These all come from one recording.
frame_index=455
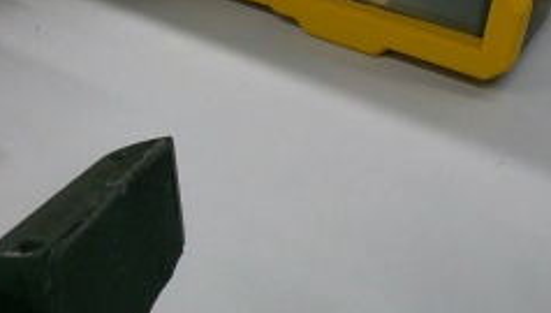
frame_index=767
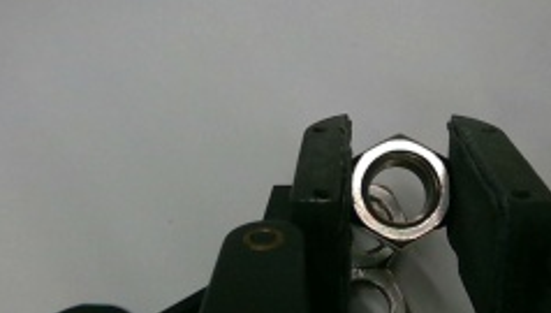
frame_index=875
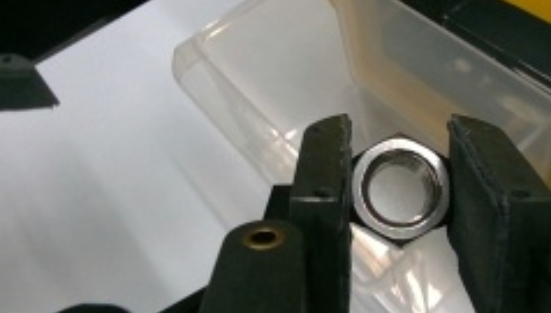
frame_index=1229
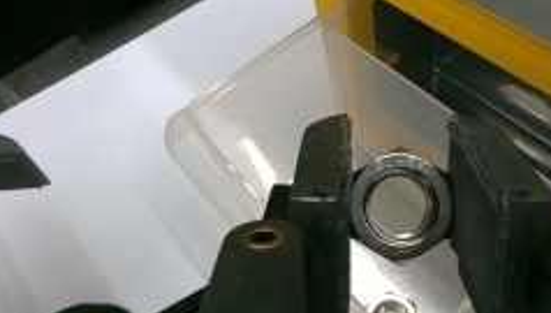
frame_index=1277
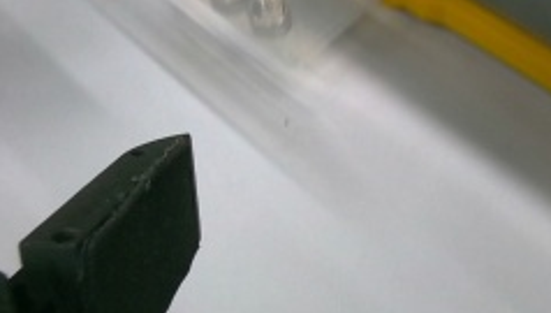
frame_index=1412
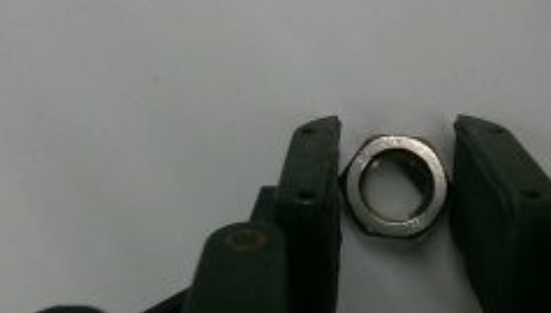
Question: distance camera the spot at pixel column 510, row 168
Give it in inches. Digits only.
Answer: 2.8

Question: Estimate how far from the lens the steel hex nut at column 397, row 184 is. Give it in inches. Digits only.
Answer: 3.9

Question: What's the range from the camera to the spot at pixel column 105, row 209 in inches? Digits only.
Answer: 5.0

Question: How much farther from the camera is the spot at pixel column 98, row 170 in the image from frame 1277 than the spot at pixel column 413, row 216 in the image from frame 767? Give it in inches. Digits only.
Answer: 5.3

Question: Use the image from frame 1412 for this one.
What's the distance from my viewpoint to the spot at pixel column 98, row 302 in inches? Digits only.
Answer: 4.9

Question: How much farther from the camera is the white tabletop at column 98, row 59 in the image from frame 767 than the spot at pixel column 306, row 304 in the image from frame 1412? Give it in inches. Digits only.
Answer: 3.9

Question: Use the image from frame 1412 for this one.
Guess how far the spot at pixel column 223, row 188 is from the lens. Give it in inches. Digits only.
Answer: 4.7

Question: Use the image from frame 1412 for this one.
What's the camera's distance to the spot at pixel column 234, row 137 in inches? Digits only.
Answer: 4.8

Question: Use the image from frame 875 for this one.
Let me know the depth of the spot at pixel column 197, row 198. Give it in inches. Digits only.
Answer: 11.0

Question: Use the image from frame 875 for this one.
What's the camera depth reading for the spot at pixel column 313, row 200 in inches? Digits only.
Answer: 2.9

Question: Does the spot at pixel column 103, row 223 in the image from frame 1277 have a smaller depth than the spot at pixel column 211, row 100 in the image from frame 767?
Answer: yes

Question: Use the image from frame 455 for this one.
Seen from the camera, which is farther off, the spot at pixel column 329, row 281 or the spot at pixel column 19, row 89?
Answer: spot at pixel column 19, row 89

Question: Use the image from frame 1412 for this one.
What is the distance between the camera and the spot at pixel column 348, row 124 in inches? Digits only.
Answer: 4.5

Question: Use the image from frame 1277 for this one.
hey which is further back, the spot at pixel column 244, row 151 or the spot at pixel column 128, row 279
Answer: spot at pixel column 244, row 151

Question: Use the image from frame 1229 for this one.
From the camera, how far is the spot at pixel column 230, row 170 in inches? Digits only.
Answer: 6.6

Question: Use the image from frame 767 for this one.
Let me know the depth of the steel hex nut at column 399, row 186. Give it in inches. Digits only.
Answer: 4.9

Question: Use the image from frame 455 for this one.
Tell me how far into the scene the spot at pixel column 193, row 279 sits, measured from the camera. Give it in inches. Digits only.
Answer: 6.8

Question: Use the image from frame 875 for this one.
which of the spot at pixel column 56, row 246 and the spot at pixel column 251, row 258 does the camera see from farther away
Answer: spot at pixel column 56, row 246

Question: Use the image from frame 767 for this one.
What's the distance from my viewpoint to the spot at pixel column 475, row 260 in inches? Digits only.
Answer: 3.1

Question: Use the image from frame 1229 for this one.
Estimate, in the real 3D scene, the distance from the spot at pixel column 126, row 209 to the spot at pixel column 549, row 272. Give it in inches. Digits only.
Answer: 10.3

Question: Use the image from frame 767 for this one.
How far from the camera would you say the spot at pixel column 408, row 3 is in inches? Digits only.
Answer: 6.0

